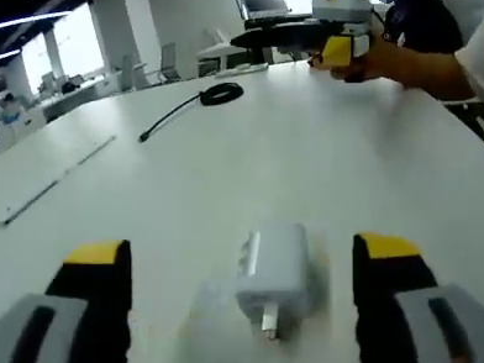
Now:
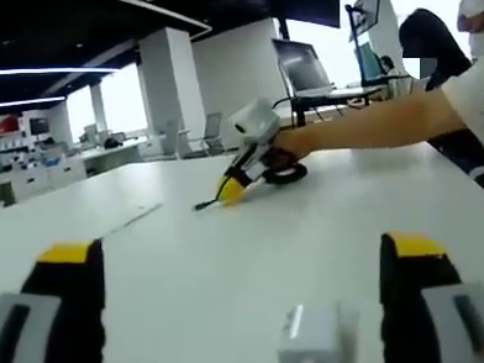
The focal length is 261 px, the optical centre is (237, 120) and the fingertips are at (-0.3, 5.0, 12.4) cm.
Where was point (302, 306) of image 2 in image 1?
[260, 233]
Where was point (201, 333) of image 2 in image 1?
[158, 271]
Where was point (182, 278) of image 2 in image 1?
[137, 210]
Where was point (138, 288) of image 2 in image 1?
[95, 226]
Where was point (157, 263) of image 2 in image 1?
[112, 197]
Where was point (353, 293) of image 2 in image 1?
[321, 222]
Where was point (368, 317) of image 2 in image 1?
[338, 246]
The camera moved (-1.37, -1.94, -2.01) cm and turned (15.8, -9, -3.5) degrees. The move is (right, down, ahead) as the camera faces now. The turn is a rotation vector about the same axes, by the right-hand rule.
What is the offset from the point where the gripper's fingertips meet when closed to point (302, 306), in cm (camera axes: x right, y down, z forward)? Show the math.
Same point in image 1: (260, 233)
Lens distortion: too large to triangulate
Estimated depth ≈ 13.6 cm
Right of the camera ≈ 4.3 cm
Down from the camera ≈ 12.3 cm
Offset = (right, down, depth) - fingertips = (4.3, 12.3, 13.6) - (-0.3, 5.0, 12.4) = (4.6, 7.3, 1.2) cm
Between the fingers? no
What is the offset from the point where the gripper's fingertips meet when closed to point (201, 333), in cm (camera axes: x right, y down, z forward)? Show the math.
Same point in image 1: (158, 271)
Lens distortion: too large to triangulate
Estimated depth ≈ 15.5 cm
Right of the camera ≈ -2.8 cm
Down from the camera ≈ 17.0 cm
Offset = (right, down, depth) - fingertips = (-2.8, 17.0, 15.5) - (-0.3, 5.0, 12.4) = (-2.5, 12.0, 3.1) cm
Between the fingers? no
